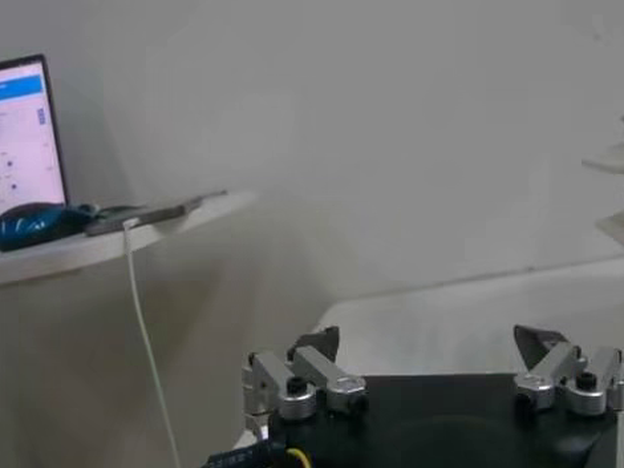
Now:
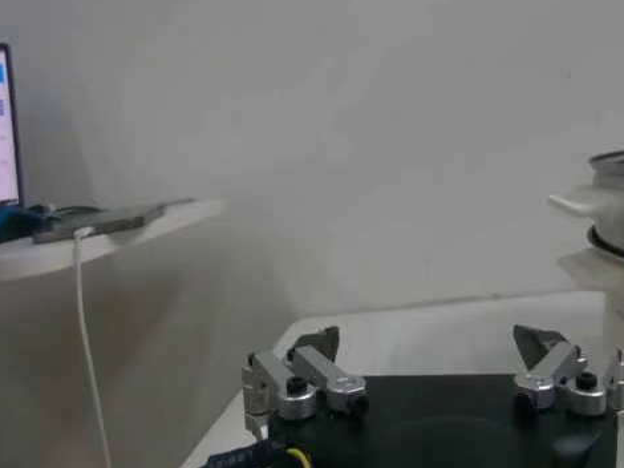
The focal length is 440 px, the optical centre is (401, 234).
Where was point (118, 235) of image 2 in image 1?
[161, 226]
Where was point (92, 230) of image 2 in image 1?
[138, 221]
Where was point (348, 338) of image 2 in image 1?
[386, 316]
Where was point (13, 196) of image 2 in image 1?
[60, 198]
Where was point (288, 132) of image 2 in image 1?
[313, 117]
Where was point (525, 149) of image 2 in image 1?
[552, 116]
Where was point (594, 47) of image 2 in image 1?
[620, 3]
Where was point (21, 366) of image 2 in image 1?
[81, 360]
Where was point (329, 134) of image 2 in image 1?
[354, 117]
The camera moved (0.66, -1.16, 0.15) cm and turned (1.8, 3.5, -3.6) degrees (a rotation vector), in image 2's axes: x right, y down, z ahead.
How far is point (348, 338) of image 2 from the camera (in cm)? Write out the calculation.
Same point in image 1: (386, 316)
Lens distortion: small
Without the rotation = (386, 316) rotated by (-1.8, -3.5, 3.6) degrees = (353, 329)
Shift in y = 329 - 338 = -9 px, too small to triangulate
Depth ≈ 61.7 cm
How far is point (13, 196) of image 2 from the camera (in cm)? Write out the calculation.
Same point in image 1: (60, 198)
Lens distortion: small
Without the rotation = (60, 198) rotated by (-1.8, -3.5, 3.6) degrees = (19, 187)
Shift in y = 187 - 196 = -9 px, too small to triangulate
Depth ≈ 60.3 cm
